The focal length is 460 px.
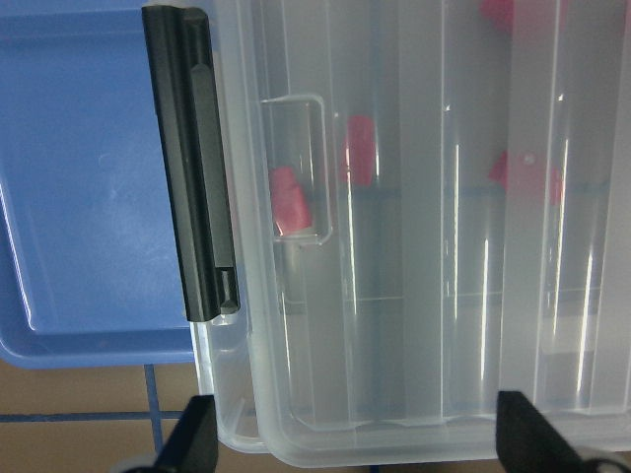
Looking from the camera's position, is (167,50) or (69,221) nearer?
(167,50)

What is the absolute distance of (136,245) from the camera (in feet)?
1.446

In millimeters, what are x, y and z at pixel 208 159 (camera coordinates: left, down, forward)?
(61, -45, 257)

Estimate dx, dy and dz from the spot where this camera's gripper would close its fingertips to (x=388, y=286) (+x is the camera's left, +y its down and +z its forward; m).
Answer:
(-0.058, -0.010, 0.292)

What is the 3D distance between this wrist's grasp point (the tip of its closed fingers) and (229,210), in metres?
0.146

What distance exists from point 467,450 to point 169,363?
0.291 metres

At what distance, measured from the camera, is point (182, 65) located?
24.0 centimetres

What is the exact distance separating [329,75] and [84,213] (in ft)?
0.860

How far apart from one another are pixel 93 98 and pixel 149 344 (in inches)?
9.35

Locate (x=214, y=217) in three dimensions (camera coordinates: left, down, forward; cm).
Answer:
(6.0, -1.2, 26.5)

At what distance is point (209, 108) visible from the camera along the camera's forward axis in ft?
0.824

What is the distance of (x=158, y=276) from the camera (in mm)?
449

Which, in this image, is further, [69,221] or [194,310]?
[69,221]

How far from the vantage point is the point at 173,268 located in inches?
17.61

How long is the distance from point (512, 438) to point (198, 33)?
0.231m

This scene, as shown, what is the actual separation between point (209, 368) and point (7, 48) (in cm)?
33.4

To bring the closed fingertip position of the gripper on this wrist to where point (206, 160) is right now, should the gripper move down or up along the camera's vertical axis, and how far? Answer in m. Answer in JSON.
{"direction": "up", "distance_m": 0.101}

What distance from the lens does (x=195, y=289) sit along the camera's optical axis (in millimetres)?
271

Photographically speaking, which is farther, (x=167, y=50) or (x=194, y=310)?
(x=194, y=310)

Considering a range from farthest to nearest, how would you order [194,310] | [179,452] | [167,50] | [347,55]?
[347,55]
[194,310]
[167,50]
[179,452]

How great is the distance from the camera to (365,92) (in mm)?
406

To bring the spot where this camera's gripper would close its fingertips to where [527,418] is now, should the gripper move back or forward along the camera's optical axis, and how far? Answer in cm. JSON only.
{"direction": "back", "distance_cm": 3.5}

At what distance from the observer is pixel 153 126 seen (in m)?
0.412

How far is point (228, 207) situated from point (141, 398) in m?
0.319

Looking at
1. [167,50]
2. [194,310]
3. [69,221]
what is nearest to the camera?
[167,50]

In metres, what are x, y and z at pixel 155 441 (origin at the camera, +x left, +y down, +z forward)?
(0.179, 0.224, 0.501)

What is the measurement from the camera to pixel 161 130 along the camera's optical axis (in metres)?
0.248
